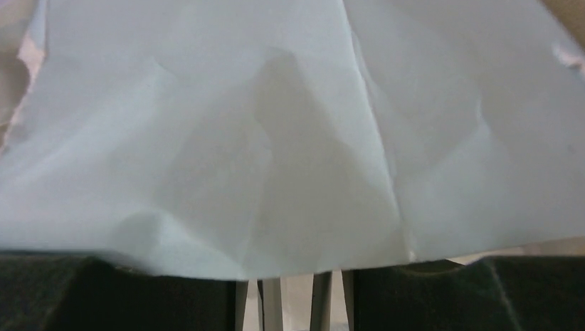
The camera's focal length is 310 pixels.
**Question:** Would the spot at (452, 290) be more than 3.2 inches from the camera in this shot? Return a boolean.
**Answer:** false

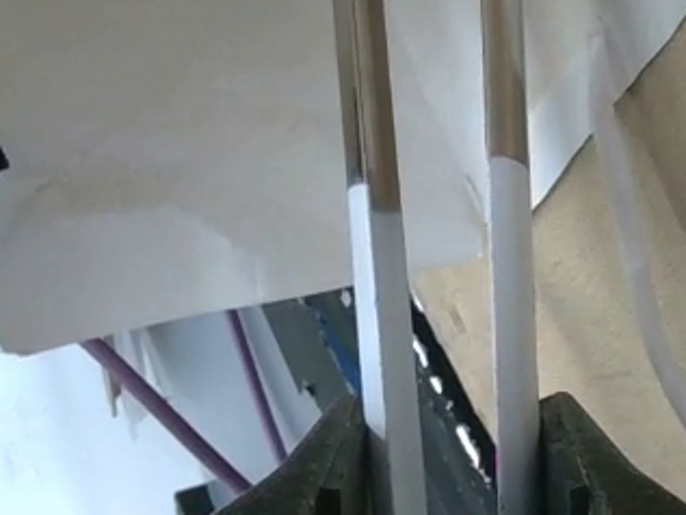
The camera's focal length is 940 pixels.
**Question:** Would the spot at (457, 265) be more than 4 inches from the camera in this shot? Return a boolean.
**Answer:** true

